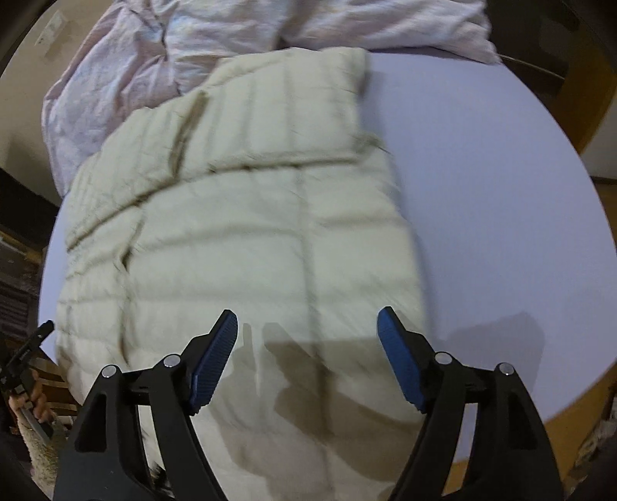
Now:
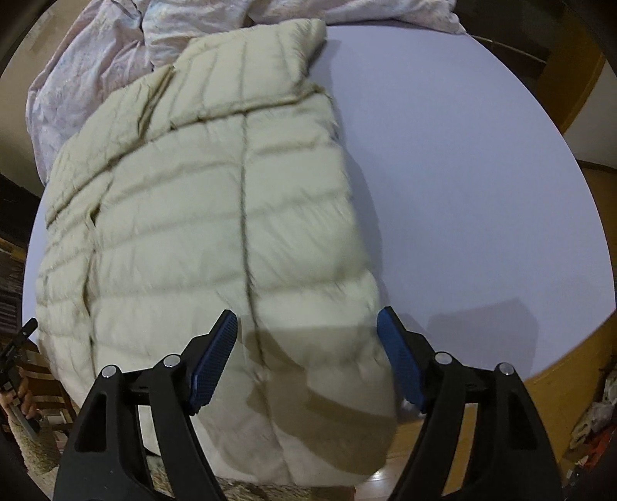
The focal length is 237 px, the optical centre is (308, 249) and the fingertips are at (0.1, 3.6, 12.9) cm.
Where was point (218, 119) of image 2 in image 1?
[266, 169]
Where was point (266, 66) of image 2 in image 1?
[317, 109]
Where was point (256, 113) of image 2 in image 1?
[312, 168]
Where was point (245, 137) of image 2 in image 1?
[302, 197]
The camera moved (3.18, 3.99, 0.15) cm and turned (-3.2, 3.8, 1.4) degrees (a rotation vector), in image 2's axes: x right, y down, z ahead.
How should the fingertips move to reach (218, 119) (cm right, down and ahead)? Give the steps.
Match in image 1: (266, 169)
Lens distortion: too large to triangulate
Estimated depth ≈ 17.8 cm
Right of the camera ≈ -8.1 cm
Down from the camera ≈ -11.6 cm
From the fingertips = (right, down, depth) − fingertips = (-8.1, -11.6, 17.8) − (0.1, 3.6, 12.9) = (-8.2, -15.2, 4.9) cm
Between the fingers? no
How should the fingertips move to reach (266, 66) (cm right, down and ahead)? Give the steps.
Match in image 1: (317, 109)
Lens distortion: too large to triangulate
Estimated depth ≈ 16.6 cm
Right of the camera ≈ -3.8 cm
Down from the camera ≈ -16.7 cm
From the fingertips = (right, down, depth) − fingertips = (-3.8, -16.7, 16.6) − (0.1, 3.6, 12.9) = (-3.9, -20.3, 3.7) cm
Between the fingers? no
